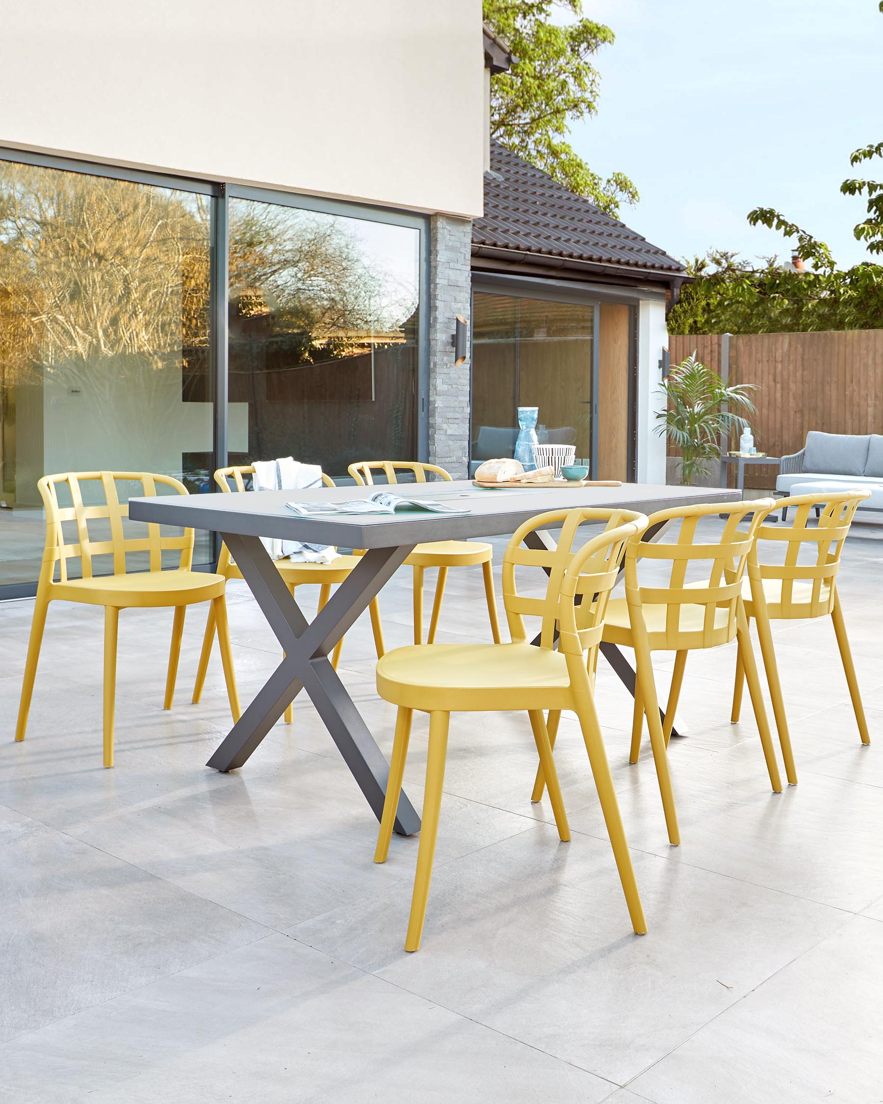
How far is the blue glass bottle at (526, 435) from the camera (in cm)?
422.3
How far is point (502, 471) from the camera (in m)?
3.996
